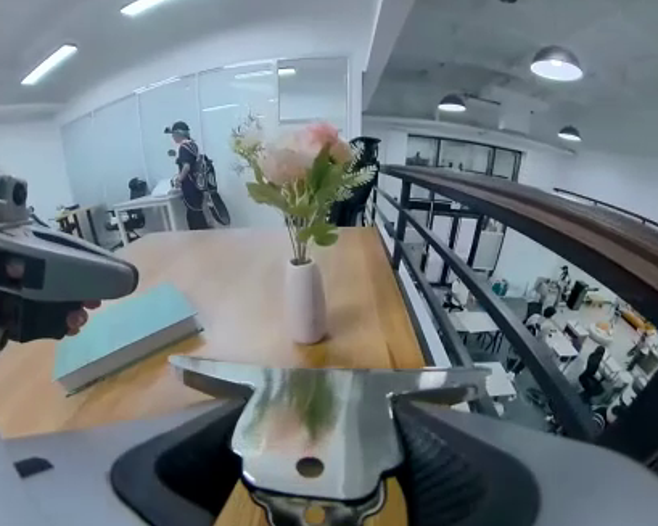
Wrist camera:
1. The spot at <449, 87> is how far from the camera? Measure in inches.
~169.4 in.
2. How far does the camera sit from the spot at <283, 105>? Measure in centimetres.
~307.4 cm.
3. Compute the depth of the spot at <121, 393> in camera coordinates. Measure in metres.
~0.235 m.
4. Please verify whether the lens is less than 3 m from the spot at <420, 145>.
No.
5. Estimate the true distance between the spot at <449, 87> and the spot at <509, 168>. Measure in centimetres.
~246.8 cm.
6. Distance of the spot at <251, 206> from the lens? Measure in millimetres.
~3420 mm.
